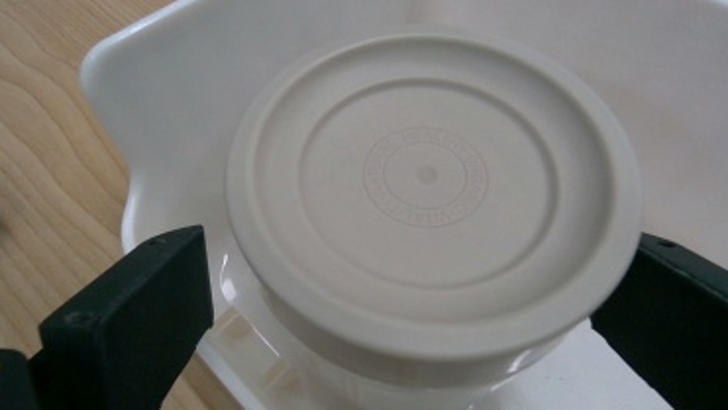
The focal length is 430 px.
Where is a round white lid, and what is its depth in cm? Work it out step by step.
Pixel: (434, 191)
Opposite edges: (226, 194), (638, 194)
Apparent span = 638 − 226 = 412 px
Real span ≈ 7.5 cm
Distance from the camera = focal length × real span / apparent span = 430 × 7.5 / 412 = 7.8 cm
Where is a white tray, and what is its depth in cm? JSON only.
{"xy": [670, 48], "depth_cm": 11.8}
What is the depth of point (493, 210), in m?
0.081
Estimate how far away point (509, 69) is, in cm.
9.6
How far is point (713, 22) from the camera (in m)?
0.108
